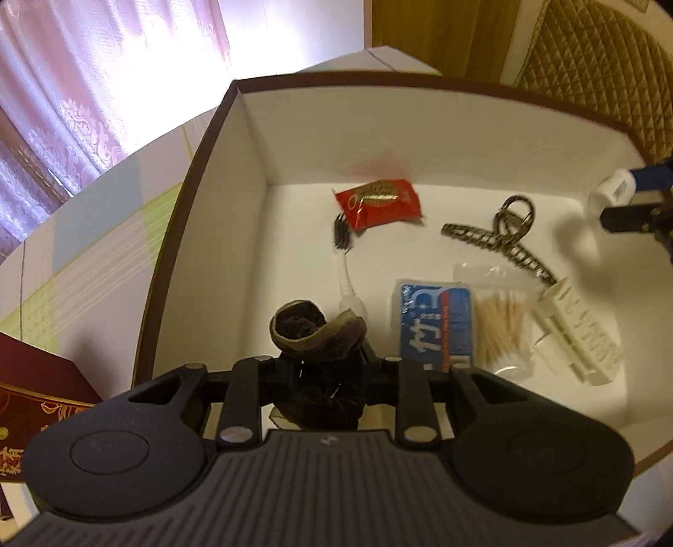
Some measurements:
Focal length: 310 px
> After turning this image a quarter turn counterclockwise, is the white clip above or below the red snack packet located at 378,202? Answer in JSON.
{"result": "above"}
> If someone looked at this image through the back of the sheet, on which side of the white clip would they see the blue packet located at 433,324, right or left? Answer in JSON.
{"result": "right"}
